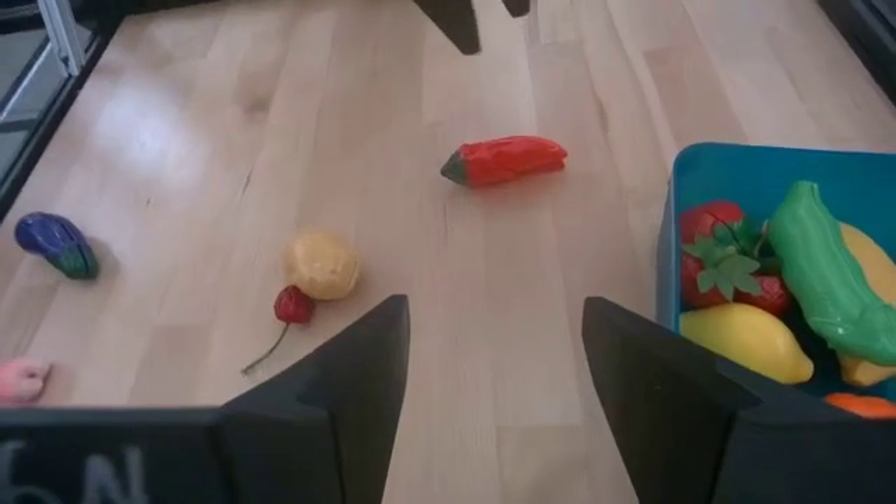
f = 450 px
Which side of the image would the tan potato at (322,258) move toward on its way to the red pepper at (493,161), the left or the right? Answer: Right.
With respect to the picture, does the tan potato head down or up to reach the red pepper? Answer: Up.
